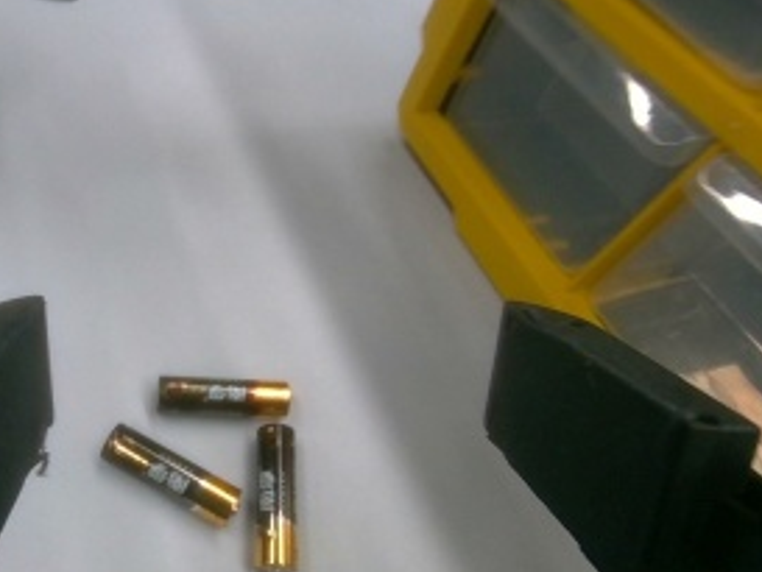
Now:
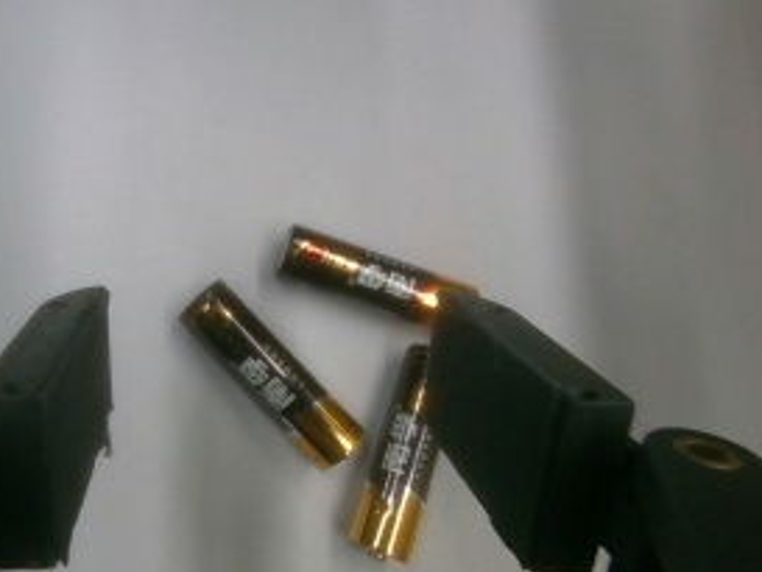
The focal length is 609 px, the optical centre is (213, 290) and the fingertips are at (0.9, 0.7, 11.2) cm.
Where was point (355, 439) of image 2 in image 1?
[237, 496]
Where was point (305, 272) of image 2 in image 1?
[174, 402]
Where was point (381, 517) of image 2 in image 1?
[269, 542]
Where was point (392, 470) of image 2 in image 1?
[267, 509]
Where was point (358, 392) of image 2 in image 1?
[231, 467]
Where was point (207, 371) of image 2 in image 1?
[124, 484]
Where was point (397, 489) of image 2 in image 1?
[274, 520]
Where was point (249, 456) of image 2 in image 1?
[163, 534]
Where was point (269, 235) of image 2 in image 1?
[146, 388]
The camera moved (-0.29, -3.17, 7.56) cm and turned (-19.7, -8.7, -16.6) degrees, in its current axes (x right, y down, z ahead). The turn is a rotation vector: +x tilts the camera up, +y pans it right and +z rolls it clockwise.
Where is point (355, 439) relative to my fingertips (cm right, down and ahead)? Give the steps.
Match in image 1: (237, 496)
Lens distortion: small
Without the rotation = (237, 496) rotated by (19.7, 8.7, 16.6) degrees = (298, 294)
Shift in y = 294 − 439 = -145 px
Pixels from centre = 294 − 290 = 4 px
Depth = (focal length × move down − pixels from centre × move ahead) / shift = (609 × (-3.17) − 4 × 7.56) / (-145) = (-1930.53 − 30.24) / (-145) = -1960.77 / (-145) = 13.5 cm
Right of the camera = (x − centre x) × depth / focal length = (355 − 213) × 13.5 / 609 = 3.1 cm
Down from the camera = (y − centre y) × depth / focal length = (439 − 290) × 13.5 / 609 = 3.3 cm
Offset = (right, down, depth) − fingertips = (3.1, 3.3, 13.5) − (0.9, 0.7, 11.2) = (2.2, 2.6, 2.3) cm
Between the fingers? no
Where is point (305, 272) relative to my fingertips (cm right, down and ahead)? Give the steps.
Match in image 1: (174, 402)
Lens distortion: small
Without the rotation = (174, 402) rotated by (19.7, 8.7, 16.6) degrees = (266, 191)
Shift in y = 191 − 272 = -81 px
Pixels from centre = 191 − 290 = -99 px
Depth = (focal length × move down − pixels from centre × move ahead) / shift = (609 × (-3.17) − (-99) × 7.56) / (-81) = (-1930.53 − (-748.44)) / (-81) = -1182.09 / (-81) = 14.6 cm
Right of the camera = (x − centre x) × depth / focal length = (305 − 213) × 14.6 / 609 = 2.2 cm
Down from the camera = (y − centre y) × depth / focal length = (272 − 290) × 14.6 / 609 = -0.4 cm
Offset = (right, down, depth) − fingertips = (2.2, -0.4, 14.6) − (0.9, 0.7, 11.2) = (1.3, -1.1, 3.4) cm
Between the fingers? no
